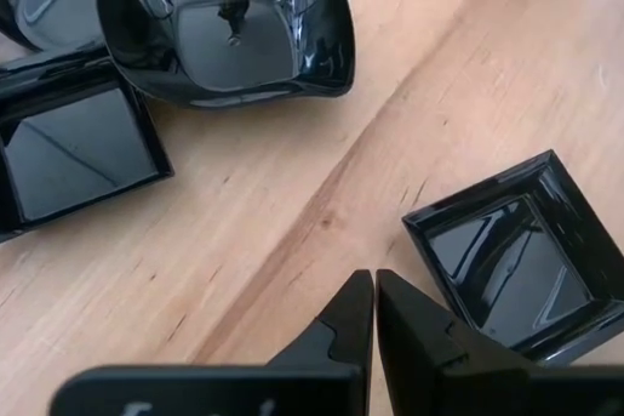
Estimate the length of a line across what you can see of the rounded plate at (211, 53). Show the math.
Physical span ≈ 8.2 cm
Edge pixels: (112, 53), (354, 53)
Span in the image = 354 - 112 = 242 px
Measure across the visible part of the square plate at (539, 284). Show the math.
Physical span ≈ 6.5 cm
Edge pixels: (480, 182), (581, 354)
Span in the image = sqrt((581 - 480)^2 + (354 - 182)^2) = 199 px
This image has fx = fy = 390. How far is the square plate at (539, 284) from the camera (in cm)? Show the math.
Depth = focal length * physical span / span in the image = 390 * 6.5 / 199 = 12.7 cm
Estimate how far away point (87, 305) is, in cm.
12.8
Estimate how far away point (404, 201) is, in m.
0.147
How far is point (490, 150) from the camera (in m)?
0.156
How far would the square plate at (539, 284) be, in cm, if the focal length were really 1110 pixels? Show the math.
Depth = focal length * physical span / span in the image = 1110 * 6.5 / 199 = 36.3 cm
